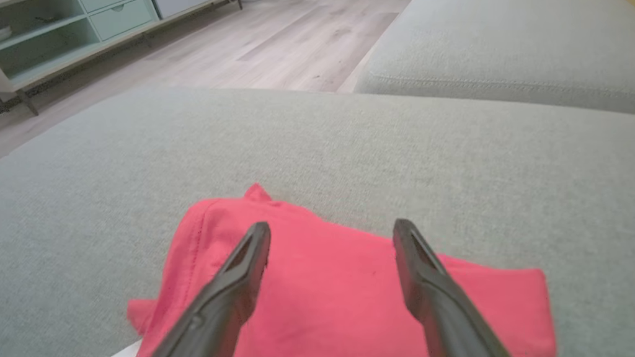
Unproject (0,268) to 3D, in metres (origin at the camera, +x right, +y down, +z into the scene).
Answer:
(-0.274, 0.077, 0.254)

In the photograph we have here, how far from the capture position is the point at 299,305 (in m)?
0.14

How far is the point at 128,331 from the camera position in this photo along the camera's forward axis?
0.617 feet

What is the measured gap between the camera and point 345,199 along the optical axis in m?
0.24

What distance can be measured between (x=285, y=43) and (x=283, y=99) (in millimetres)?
1656

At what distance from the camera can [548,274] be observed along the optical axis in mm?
167

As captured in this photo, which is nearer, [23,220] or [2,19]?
[23,220]

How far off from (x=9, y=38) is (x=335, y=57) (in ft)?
5.32

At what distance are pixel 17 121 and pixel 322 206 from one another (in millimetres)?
2082

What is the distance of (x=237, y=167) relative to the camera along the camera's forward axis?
29.3 cm

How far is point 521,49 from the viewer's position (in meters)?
0.49

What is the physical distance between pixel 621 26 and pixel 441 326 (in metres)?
0.74

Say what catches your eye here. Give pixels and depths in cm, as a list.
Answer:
- garment (333, 305): 13.8 cm

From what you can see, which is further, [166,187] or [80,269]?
[166,187]

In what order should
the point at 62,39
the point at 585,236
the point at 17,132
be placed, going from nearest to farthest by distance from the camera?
1. the point at 585,236
2. the point at 17,132
3. the point at 62,39

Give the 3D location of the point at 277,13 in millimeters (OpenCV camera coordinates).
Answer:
(-318, -1321, 2565)

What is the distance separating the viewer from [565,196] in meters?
0.21

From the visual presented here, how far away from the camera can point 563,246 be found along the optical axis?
0.18 m
